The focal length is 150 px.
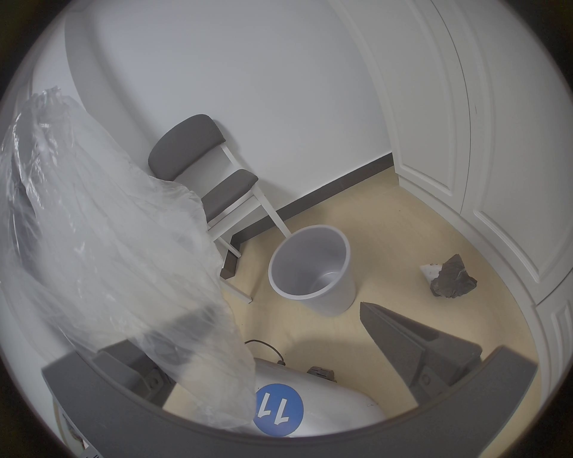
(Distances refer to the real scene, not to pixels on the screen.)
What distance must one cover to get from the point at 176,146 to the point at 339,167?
0.87m

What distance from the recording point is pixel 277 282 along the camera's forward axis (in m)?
0.40

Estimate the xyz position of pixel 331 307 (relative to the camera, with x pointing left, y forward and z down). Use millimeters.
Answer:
(-124, 392, 215)

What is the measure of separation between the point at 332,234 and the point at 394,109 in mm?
543

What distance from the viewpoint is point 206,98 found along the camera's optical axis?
0.55 metres

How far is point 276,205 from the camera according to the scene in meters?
0.95

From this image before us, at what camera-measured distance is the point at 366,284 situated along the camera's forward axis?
48.6 centimetres

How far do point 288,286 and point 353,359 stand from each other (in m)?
0.30

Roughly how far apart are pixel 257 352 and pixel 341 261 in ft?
1.52

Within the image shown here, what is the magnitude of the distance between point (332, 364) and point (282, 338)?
203mm

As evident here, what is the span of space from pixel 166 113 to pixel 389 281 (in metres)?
1.24

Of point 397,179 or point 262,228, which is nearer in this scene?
point 397,179

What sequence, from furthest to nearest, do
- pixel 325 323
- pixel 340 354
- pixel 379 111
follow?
pixel 379 111
pixel 325 323
pixel 340 354

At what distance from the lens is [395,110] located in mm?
412

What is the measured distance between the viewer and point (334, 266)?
550mm

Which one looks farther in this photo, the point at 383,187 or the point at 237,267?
the point at 237,267

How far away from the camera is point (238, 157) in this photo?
753 millimetres

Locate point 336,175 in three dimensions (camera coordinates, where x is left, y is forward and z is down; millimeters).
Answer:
(-300, 869, -321)

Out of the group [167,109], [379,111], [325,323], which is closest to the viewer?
[325,323]

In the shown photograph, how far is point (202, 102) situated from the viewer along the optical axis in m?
0.55

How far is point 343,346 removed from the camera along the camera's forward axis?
383 mm

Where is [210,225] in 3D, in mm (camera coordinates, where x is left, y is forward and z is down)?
(239, 459, -13)

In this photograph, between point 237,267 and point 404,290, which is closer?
point 404,290
